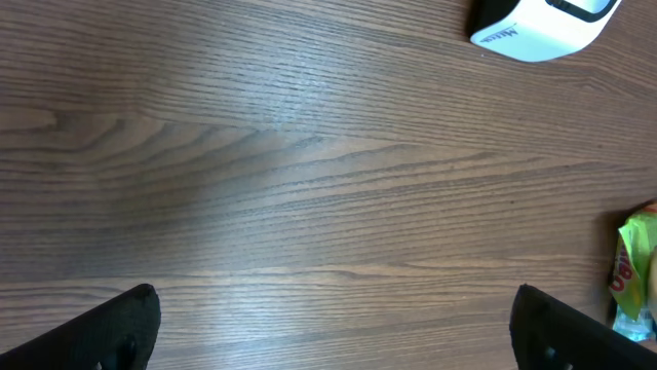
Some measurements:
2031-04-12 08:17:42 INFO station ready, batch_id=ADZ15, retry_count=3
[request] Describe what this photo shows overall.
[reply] The photo looks down at a brown wood-grain surface that is mostly empty. Part of a white and black object is at the top right, and some colourful packaging is cut off at the right edge. Two dark gripper fingers reach in from the bottom corners.
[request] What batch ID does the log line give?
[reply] The batch ID is ADZ15.
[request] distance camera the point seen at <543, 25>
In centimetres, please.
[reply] about 25.3 centimetres
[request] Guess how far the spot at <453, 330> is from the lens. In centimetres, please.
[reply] about 39.2 centimetres
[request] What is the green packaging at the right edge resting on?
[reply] It is resting on the brown wood-grain surface.
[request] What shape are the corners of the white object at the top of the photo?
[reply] Rounded
